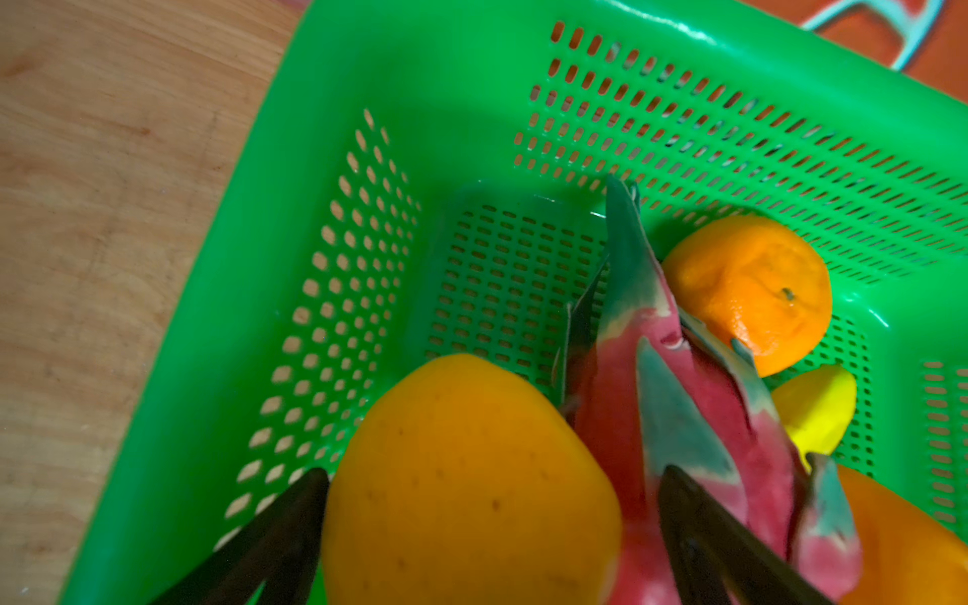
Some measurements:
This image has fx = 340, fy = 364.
Lining up with the basket located at <472, 130> — what's the left/right and up/down move for the gripper? -> 7 millimetres left, then 80 millimetres up
How far is the yellow fruit located at <460, 513> displaced sideways from the gripper fingers? -> 6 millimetres left
How far forward must the end effector still travel before its fingertips draw level with the basket located at <472, 130>? -> roughly 102 millimetres
